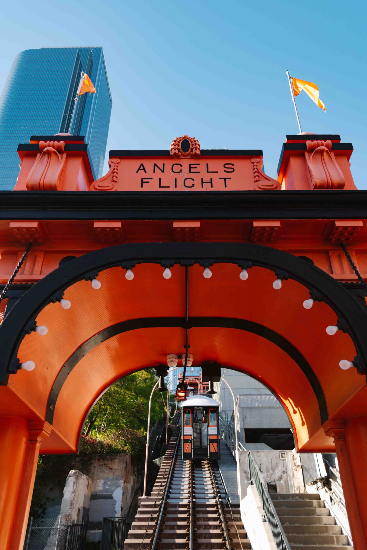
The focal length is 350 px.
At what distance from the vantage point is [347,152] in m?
6.23

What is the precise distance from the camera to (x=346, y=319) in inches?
168

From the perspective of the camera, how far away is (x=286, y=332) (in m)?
6.52

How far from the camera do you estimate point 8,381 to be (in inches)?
159

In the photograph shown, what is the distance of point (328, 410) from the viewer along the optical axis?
579 centimetres

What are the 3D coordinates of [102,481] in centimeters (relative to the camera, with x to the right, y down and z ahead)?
(-399, 1018, 1750)

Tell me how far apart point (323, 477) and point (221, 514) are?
3.62m

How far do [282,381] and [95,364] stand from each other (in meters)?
4.14

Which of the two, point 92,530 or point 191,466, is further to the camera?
point 191,466

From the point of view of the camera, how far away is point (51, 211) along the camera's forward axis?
5266 millimetres

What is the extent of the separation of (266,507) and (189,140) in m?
9.60

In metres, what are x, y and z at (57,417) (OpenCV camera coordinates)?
(-2.29, 2.58, 6.43)

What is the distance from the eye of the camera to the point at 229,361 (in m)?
8.98

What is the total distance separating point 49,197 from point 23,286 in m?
1.37

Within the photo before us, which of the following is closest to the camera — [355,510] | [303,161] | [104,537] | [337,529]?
[355,510]

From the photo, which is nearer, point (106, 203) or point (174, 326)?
point (106, 203)

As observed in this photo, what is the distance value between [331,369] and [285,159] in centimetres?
369

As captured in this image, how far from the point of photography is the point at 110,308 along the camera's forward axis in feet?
20.8

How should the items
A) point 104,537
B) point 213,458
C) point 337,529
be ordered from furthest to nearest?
point 213,458
point 104,537
point 337,529

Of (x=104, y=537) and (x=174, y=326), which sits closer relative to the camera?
(x=174, y=326)

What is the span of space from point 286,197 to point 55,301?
3.58m

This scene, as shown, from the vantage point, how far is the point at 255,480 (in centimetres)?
1192

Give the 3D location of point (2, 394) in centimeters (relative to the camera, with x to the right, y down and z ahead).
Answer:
(-219, 145, 430)
